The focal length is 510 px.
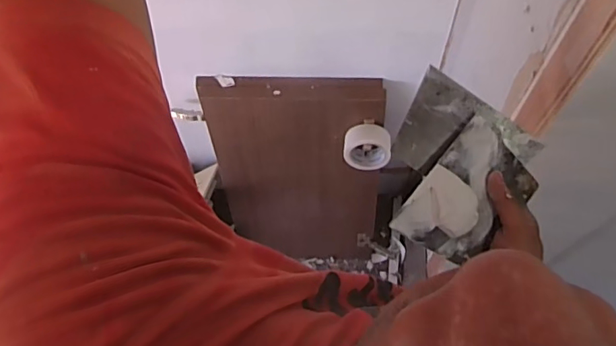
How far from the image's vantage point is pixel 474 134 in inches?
20.52

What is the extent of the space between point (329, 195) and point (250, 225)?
254mm

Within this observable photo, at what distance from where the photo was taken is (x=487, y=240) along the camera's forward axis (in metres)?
0.505

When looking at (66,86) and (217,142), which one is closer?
(66,86)

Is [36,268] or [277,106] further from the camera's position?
[277,106]

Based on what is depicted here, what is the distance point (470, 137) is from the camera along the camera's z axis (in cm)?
52.0

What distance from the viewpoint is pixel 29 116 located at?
0.718 feet

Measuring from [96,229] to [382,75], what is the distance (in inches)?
34.78

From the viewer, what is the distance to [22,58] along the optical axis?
0.222 meters

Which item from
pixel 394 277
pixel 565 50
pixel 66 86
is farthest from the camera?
pixel 394 277

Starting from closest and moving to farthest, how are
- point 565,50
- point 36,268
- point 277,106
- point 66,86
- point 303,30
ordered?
point 36,268
point 66,86
point 565,50
point 303,30
point 277,106

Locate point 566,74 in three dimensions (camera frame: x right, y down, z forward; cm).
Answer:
(24.9, -9.5, 49.0)

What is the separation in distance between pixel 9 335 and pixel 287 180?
1.086m

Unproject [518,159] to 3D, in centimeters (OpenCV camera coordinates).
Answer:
(21.7, -1.4, 52.9)

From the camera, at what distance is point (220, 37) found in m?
0.983

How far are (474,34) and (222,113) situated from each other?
1.778 ft

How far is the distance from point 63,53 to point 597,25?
0.418 m

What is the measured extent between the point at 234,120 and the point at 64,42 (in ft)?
2.955

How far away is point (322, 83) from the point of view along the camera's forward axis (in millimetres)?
1063

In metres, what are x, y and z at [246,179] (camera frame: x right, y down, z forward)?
(-0.153, 0.016, 1.277)

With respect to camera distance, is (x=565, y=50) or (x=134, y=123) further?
(x=565, y=50)

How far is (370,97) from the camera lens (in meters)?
1.072

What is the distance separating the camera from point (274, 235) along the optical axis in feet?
4.810
